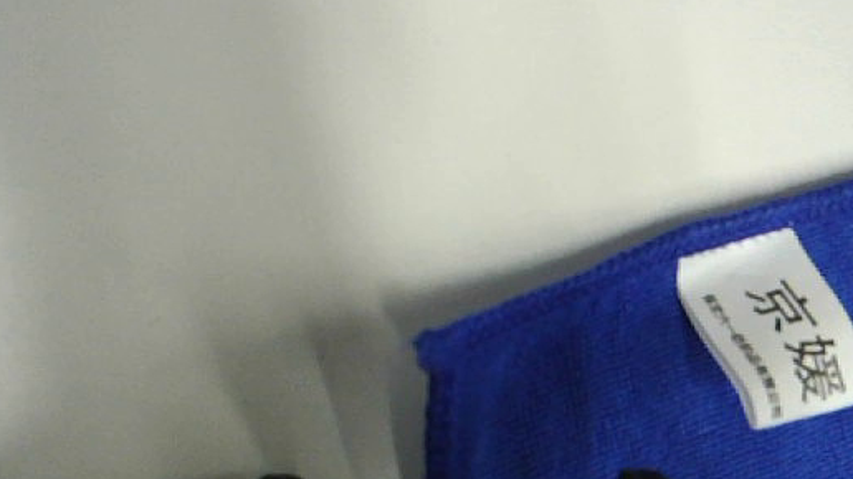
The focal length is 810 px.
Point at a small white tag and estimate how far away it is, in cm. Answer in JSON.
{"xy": [757, 298], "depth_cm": 14.5}
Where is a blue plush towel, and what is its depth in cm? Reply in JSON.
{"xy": [581, 380], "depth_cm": 14.0}
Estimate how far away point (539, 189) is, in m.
0.14
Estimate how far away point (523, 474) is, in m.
0.14
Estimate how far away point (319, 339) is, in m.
0.12
